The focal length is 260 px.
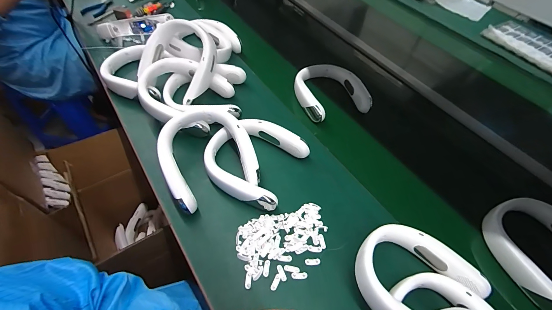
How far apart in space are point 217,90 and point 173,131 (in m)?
0.209

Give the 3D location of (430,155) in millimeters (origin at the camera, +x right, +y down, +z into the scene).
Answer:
(562, 1, 952)

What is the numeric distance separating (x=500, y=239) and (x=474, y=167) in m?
0.404

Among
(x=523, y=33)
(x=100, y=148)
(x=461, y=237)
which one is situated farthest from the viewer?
(x=523, y=33)

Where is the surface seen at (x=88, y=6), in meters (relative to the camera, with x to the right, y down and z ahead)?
(-0.633, -0.500, 0.881)

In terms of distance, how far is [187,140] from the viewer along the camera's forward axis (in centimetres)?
63.9

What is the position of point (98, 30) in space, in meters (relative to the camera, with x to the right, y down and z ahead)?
(-0.520, -0.364, 0.766)

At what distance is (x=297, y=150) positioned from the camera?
2.055ft

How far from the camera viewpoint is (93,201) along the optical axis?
0.917 m

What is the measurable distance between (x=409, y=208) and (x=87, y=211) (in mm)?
1024

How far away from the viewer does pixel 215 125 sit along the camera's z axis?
67.4cm

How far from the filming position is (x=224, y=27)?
85.5 centimetres

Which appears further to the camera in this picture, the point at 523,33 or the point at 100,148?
the point at 523,33

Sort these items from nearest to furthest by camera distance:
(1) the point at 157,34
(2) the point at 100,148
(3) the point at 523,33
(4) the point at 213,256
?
(4) the point at 213,256
(1) the point at 157,34
(2) the point at 100,148
(3) the point at 523,33

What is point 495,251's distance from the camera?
550 mm

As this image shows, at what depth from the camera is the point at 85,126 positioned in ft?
4.245

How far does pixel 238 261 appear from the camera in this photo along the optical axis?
18.95 inches

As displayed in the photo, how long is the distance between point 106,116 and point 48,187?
0.476m

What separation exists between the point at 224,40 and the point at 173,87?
255 mm

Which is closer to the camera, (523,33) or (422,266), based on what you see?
(422,266)

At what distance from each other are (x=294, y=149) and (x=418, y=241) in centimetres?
31.8

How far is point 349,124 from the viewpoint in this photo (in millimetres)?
724

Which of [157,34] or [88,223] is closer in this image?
[157,34]
